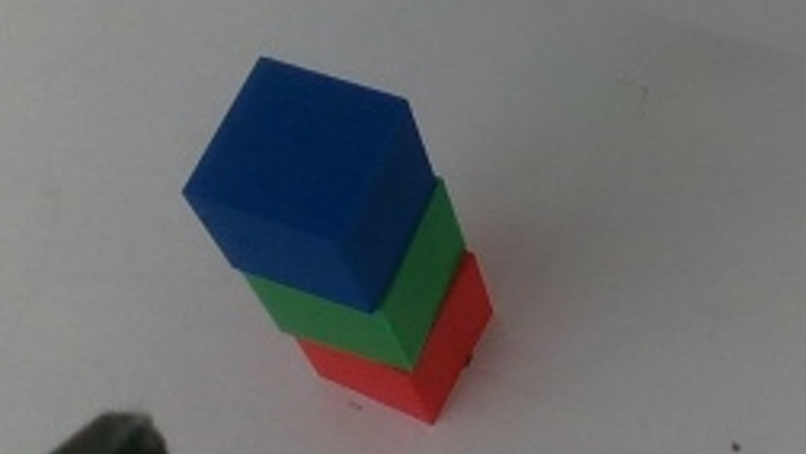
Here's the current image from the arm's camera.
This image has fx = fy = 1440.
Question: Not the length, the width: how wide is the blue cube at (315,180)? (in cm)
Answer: The true width of the blue cube at (315,180) is 6.5cm.

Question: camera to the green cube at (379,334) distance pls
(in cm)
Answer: From the viewpoint of this photo, the green cube at (379,334) is 45.8cm away.

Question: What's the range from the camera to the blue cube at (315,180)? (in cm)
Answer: From the viewpoint of this photo, the blue cube at (315,180) is 40.9cm away.

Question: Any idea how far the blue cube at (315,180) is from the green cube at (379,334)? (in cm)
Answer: The distance of the blue cube at (315,180) from the green cube at (379,334) is about 7.2cm.

